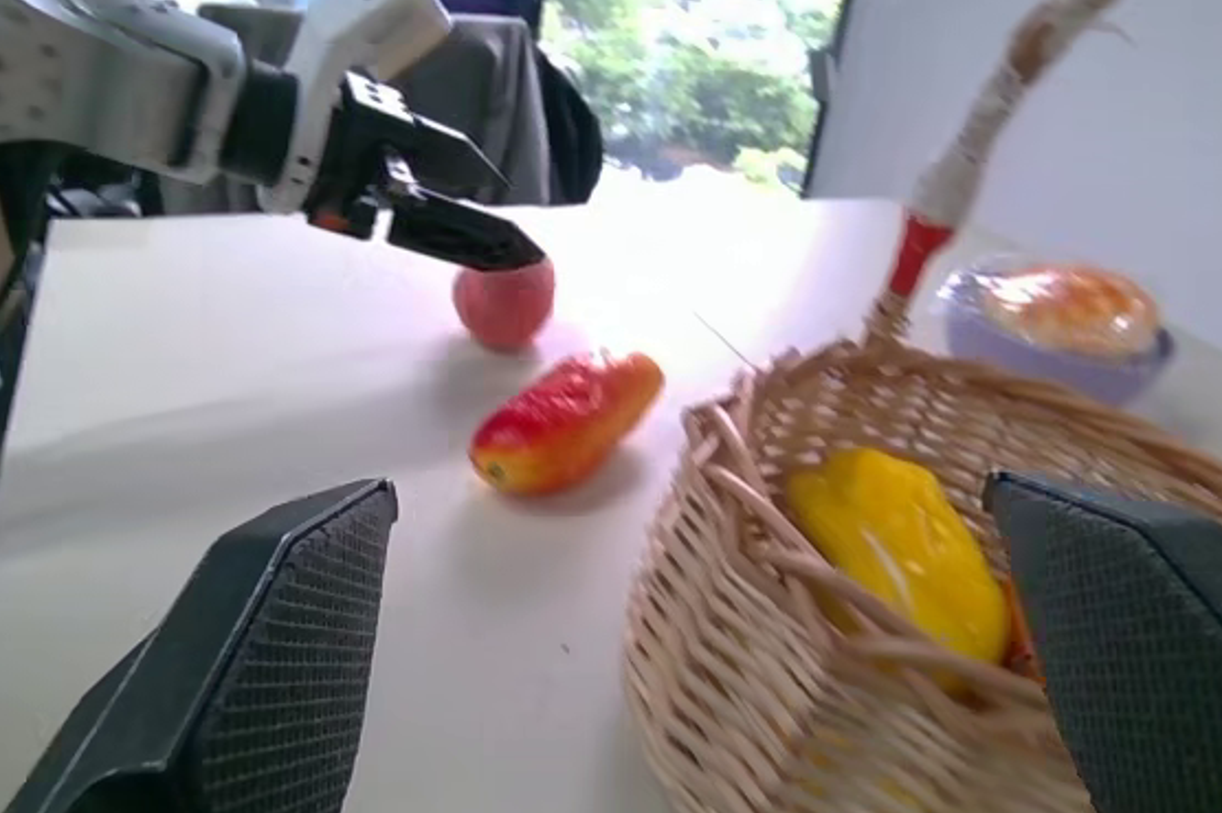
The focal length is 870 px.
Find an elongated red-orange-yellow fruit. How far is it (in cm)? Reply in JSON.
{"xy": [552, 433], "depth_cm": 37.4}
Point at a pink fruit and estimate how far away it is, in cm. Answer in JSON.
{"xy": [504, 306], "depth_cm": 47.8}
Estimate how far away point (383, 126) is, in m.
0.369
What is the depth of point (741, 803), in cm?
23.2
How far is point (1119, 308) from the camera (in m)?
0.502
